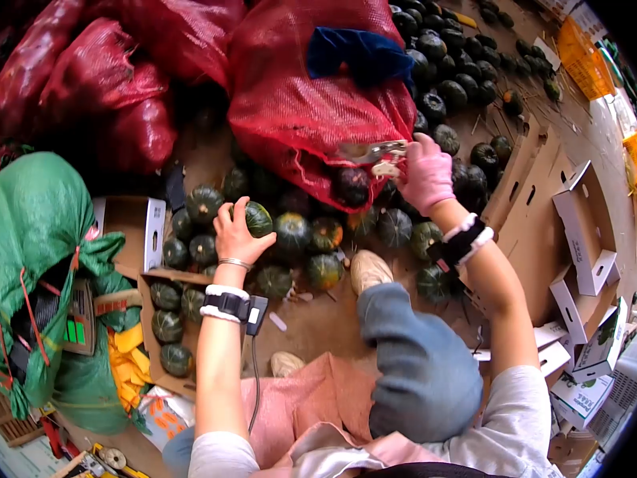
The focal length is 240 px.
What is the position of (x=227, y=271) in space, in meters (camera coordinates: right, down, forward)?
(-0.153, 0.055, 0.390)

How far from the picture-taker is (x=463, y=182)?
532mm

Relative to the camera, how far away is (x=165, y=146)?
53.0 cm

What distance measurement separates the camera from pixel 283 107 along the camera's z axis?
0.488m

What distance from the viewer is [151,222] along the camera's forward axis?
1.996 feet

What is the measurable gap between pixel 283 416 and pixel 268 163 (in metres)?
0.566

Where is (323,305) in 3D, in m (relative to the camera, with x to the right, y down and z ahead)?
(0.015, 0.182, 0.650)

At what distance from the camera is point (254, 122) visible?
1.649 feet

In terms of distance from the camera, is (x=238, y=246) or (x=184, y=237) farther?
(x=184, y=237)

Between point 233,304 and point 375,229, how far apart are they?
403 millimetres

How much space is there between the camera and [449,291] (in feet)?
1.962

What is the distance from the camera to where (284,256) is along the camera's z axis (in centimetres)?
62.8

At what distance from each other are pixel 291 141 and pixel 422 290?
493 millimetres

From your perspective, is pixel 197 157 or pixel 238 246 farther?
pixel 197 157

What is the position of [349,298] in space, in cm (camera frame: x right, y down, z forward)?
(8.6, 16.0, 64.3)

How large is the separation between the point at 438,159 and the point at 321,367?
1.783 ft

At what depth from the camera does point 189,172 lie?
26.52 inches

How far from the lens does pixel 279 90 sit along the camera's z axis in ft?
1.598

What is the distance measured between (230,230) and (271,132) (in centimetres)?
22.3

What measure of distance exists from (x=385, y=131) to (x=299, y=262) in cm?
38.9
